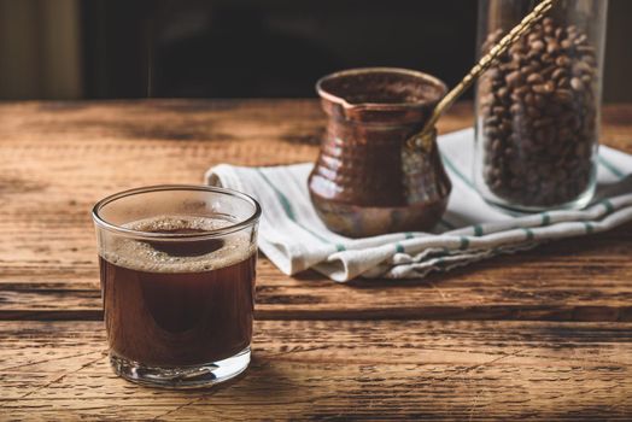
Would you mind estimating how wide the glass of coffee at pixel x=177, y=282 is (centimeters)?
Approximately 6.7 cm.

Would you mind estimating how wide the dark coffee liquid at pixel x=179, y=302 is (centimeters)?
Approximately 6.6 cm.

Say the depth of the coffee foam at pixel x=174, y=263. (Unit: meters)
Close to 0.718 m.

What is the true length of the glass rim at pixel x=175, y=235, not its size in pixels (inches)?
That's around 3.0 in.

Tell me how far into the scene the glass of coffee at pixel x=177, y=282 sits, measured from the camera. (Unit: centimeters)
Depth: 71.9 cm.

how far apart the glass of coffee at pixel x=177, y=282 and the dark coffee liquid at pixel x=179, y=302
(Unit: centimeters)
I'd say 0.9 cm.

